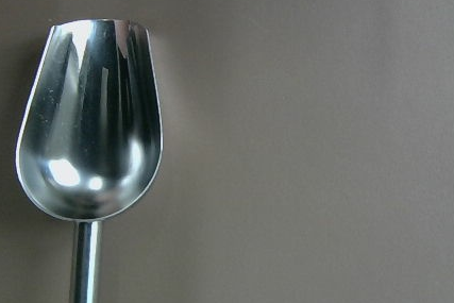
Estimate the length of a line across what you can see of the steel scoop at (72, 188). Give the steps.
True size ~ 8.0 cm
Opposite edges: (17, 174), (132, 204)
Size in pixels = sqrt((132 - 17)**2 + (204 - 174)**2) = 119 px
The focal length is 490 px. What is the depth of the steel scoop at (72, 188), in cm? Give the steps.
Depth = focal length * true size / size in pixels = 490 * 8.0 / 119 = 32.9 cm
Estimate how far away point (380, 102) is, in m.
0.38
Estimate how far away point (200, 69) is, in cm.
37.4
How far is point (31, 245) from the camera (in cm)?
37.1
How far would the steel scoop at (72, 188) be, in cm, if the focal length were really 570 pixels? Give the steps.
Depth = focal length * true size / size in pixels = 570 * 8.0 / 119 = 38.3 cm
